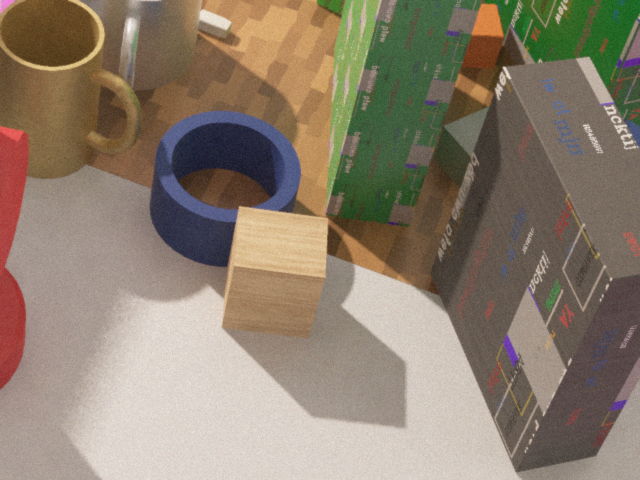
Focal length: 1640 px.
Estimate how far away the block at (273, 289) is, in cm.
109.3
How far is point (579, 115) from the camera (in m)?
0.95
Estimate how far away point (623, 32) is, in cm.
111.9
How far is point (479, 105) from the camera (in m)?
1.23
